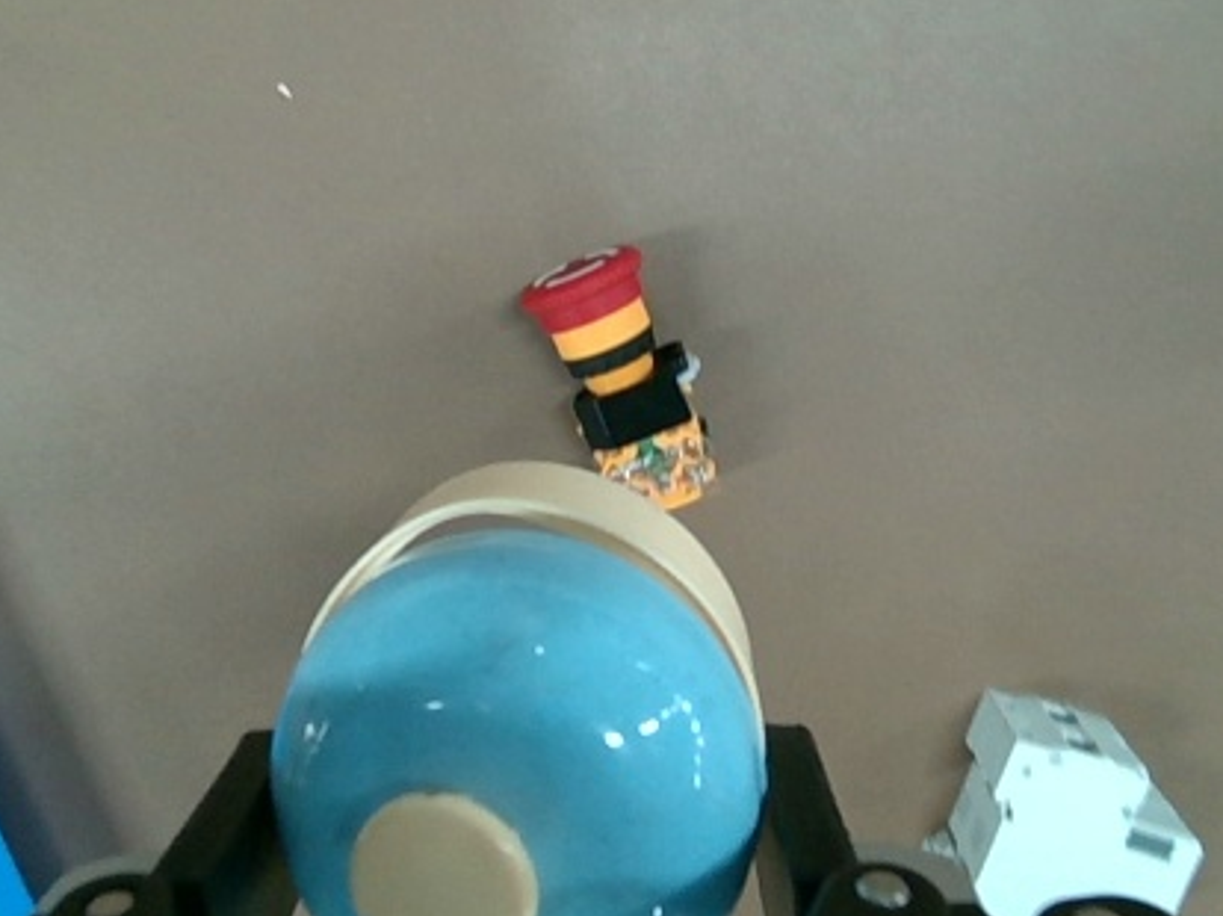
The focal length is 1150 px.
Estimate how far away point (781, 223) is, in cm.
35.0
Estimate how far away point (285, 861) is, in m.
0.142
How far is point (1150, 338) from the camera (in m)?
0.350
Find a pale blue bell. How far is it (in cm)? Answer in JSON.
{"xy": [524, 802], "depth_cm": 11.9}
